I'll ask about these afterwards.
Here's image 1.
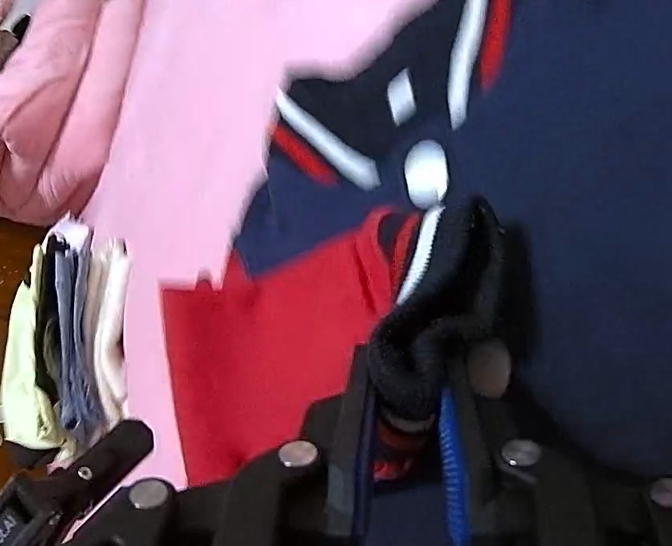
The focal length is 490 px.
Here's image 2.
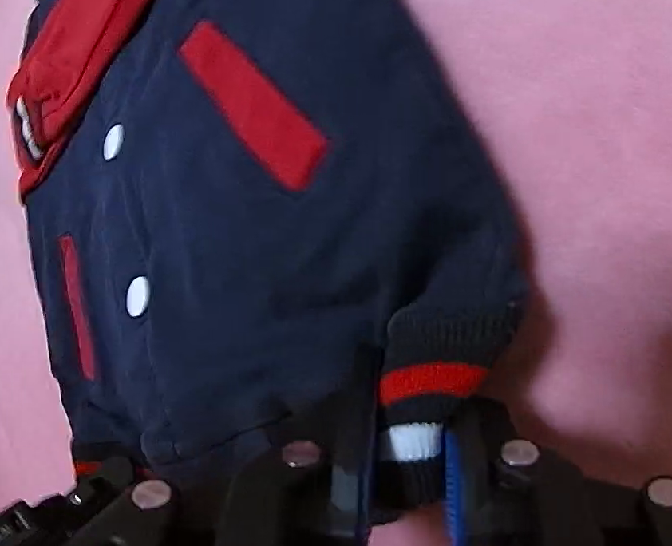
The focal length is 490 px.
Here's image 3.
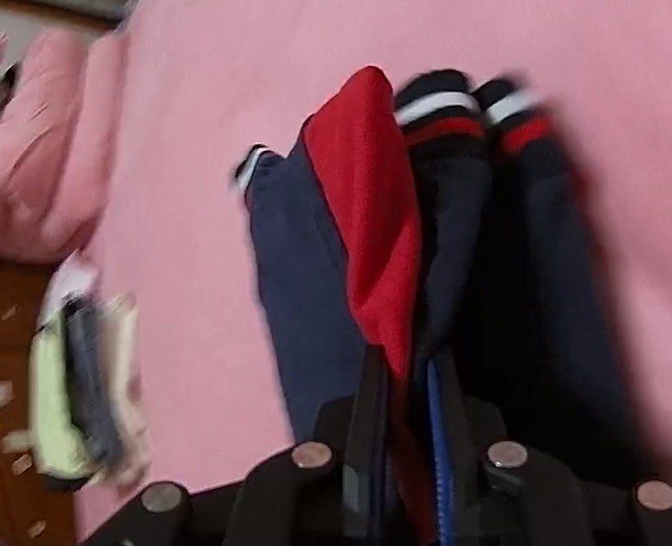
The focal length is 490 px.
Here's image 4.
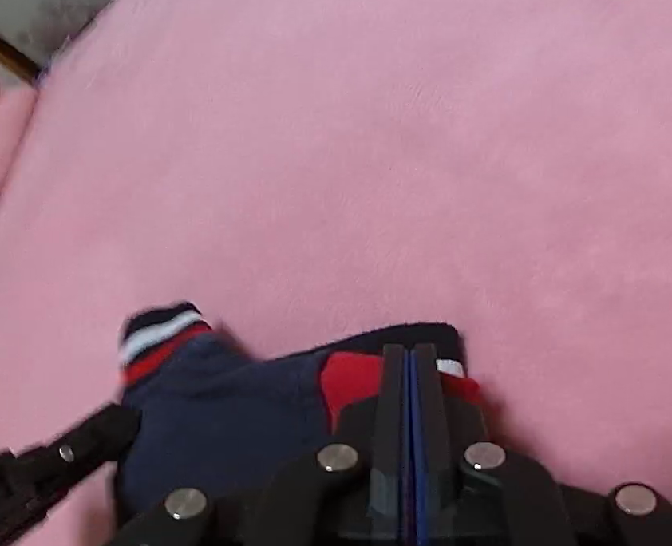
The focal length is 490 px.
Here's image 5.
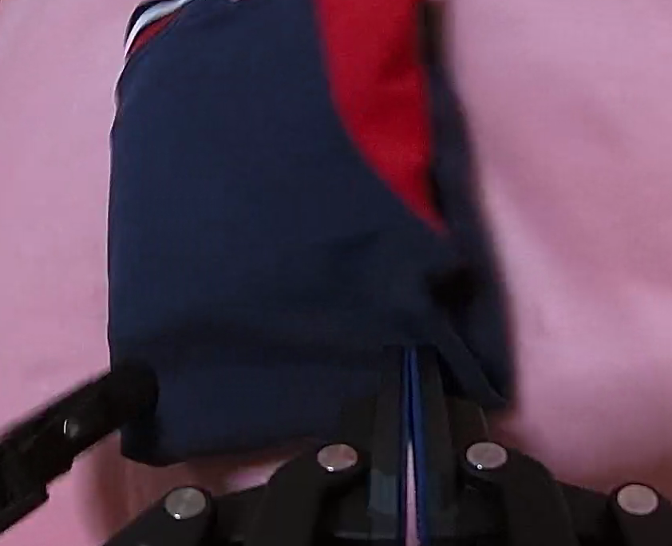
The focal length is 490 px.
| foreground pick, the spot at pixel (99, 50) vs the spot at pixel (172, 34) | The spot at pixel (172, 34) |
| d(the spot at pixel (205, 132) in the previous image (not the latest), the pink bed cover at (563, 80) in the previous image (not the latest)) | 26.2 cm |
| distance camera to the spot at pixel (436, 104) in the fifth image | 15.3 cm |
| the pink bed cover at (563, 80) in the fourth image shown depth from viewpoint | 14.5 cm |
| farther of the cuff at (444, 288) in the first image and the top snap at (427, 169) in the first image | The top snap |
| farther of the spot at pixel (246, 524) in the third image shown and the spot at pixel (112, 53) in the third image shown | The spot at pixel (112, 53) in the third image shown |
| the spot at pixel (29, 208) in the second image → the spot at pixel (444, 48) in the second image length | 31.1 cm |
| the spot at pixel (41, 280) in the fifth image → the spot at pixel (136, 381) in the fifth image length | 22.4 cm |
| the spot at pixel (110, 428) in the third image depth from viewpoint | 65.4 cm |
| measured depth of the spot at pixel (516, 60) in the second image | 10.0 cm |
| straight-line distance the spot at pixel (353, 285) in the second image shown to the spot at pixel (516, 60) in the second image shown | 6.8 cm |
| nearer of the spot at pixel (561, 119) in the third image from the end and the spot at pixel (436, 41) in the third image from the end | The spot at pixel (561, 119) in the third image from the end |
